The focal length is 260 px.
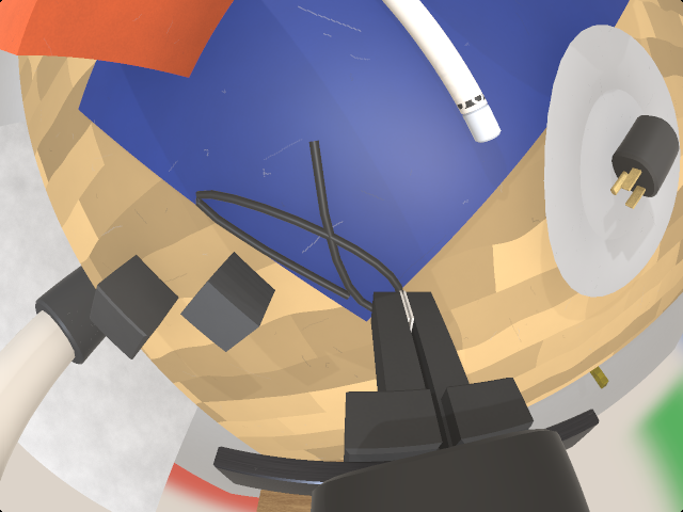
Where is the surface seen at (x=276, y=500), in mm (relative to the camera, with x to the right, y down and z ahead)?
(-568, 2153, 1571)

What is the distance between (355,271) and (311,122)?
0.241 ft

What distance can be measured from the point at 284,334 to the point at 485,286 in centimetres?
12.3

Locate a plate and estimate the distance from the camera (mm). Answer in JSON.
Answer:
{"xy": [585, 164], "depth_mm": 94}

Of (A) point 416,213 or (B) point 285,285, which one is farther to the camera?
(B) point 285,285

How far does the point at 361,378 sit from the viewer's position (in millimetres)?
171

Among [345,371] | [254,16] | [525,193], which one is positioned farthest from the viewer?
[345,371]

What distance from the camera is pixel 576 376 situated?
0.18 m

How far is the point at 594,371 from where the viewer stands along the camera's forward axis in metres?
1.03

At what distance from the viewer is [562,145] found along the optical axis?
0.280ft

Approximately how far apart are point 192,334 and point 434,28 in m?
0.22

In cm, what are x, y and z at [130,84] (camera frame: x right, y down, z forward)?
(-11.2, -9.1, 8.8)

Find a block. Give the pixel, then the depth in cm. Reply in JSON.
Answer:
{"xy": [229, 303], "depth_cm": 10.8}

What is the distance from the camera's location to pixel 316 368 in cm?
16.8

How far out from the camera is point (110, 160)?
10.8 centimetres

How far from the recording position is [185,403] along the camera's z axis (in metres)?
0.40

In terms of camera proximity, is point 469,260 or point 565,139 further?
point 469,260

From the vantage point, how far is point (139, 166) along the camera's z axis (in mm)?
111

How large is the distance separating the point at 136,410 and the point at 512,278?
53.4cm
